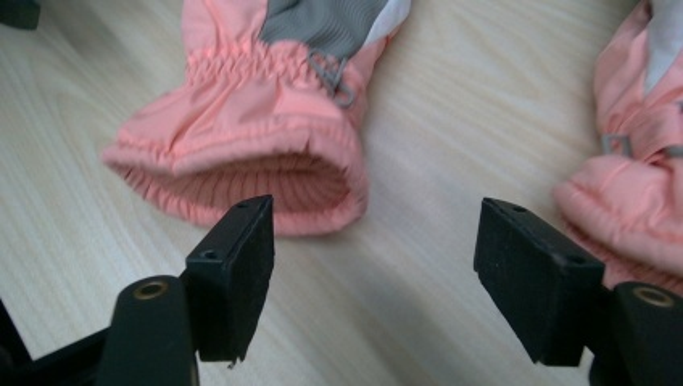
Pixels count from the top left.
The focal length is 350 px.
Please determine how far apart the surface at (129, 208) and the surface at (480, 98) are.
Close to 6.9 inches.

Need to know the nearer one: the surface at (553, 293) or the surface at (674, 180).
That's the surface at (553, 293).

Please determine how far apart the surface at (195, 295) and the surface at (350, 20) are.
About 5.2 inches, straight-line.

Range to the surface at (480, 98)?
About 6.8 inches.

